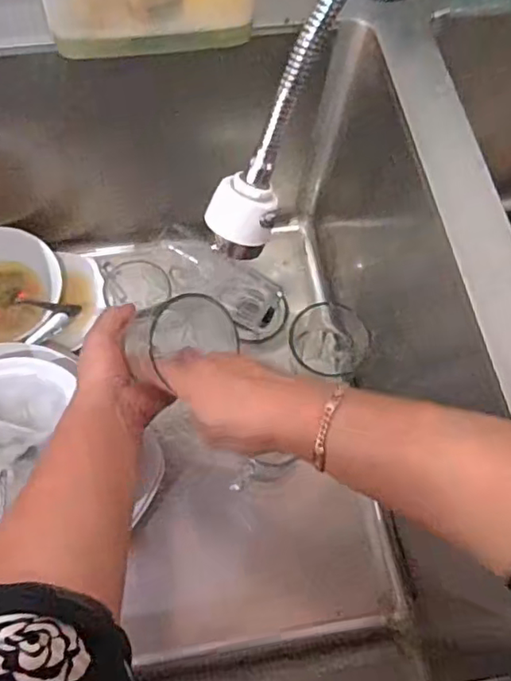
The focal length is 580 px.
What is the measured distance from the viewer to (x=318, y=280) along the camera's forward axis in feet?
2.372

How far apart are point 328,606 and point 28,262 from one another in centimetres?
50.8

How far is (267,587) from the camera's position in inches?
23.65

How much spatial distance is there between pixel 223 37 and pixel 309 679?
1.939 feet

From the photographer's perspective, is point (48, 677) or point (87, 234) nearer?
point (48, 677)

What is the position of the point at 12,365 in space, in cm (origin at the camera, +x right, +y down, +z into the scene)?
(-22.9, 2.4, 52.9)

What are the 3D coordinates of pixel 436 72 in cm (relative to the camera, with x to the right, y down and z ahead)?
(14.8, -22.0, 49.0)

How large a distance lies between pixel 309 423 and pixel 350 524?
0.929 ft

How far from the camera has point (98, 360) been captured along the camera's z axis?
17.62 inches

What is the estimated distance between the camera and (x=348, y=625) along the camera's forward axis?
0.580 m

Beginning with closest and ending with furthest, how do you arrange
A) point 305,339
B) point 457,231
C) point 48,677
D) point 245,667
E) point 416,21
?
point 48,677
point 457,231
point 416,21
point 245,667
point 305,339

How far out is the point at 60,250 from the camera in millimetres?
712

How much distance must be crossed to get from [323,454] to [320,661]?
32.5cm

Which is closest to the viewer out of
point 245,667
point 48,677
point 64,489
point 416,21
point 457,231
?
point 48,677

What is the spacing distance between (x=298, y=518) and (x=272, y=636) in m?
0.120

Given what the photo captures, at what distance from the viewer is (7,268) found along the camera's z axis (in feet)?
2.215

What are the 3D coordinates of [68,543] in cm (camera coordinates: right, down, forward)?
(-10.7, 11.6, 32.1)

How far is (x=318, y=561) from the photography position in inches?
23.87

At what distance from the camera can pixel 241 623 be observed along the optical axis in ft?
2.050

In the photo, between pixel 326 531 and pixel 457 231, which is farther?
pixel 326 531

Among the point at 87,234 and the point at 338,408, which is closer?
the point at 338,408

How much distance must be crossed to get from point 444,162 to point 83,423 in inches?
13.04

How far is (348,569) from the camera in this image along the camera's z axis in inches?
23.58
